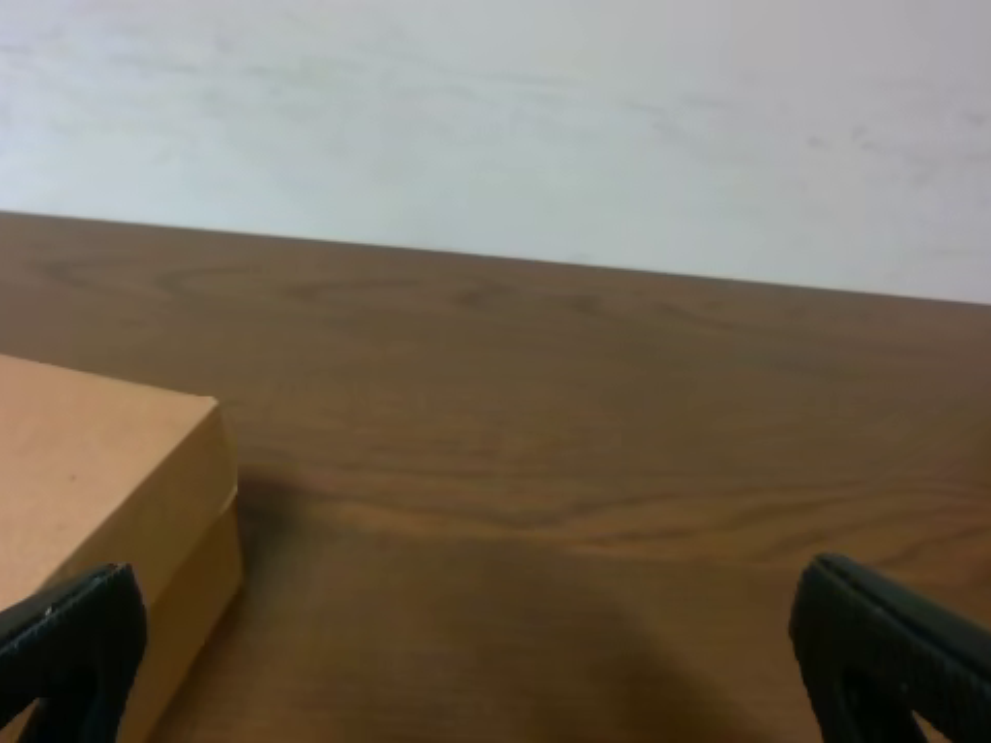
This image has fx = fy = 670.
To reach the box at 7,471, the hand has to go left.
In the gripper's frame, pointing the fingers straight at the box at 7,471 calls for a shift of 13.7 cm to the left and 3.9 cm down.
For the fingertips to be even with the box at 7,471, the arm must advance 9.5 cm.
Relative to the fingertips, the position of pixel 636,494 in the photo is higher.
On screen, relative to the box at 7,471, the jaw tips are lower.
